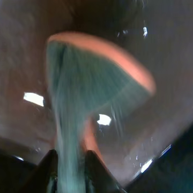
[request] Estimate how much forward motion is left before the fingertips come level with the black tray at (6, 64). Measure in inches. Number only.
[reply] 2.1
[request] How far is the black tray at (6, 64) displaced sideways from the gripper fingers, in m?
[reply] 0.046 left
